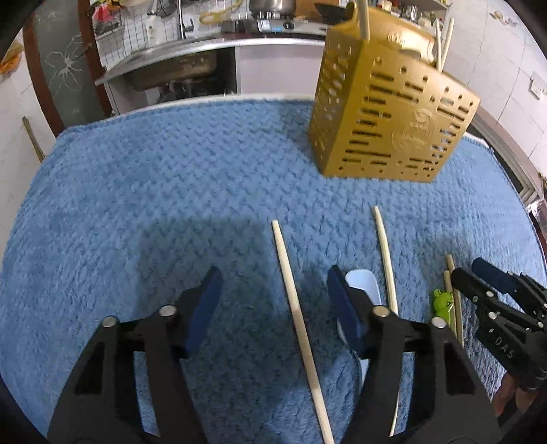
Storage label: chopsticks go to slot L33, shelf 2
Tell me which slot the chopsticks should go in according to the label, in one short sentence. The chopsticks should go in slot L33.
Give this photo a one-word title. Utensils
What distance is point column 441, row 229 from the camera at, in inches? Answer in JSON. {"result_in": 6.6}
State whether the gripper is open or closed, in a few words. It is open.
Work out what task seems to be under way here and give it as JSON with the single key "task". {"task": "putting utensils into a holder"}
